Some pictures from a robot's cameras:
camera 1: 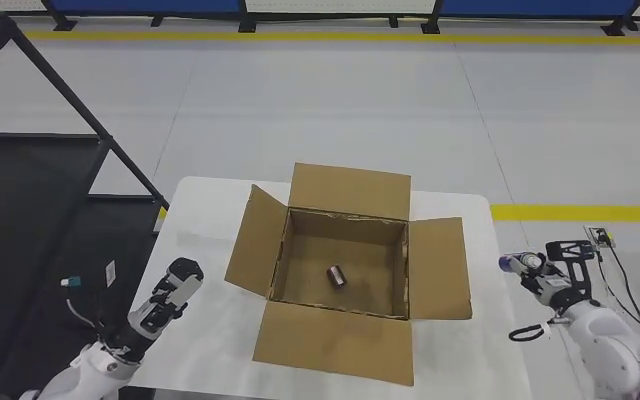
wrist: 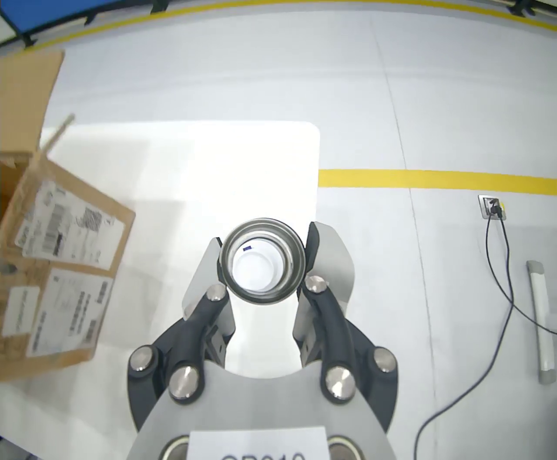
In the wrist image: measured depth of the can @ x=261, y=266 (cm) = 9.8
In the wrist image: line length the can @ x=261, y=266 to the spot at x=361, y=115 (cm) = 134.4
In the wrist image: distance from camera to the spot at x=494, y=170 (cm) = 95.8
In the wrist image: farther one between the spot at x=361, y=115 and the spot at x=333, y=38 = spot at x=333, y=38
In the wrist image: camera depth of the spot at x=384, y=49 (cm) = 130.2
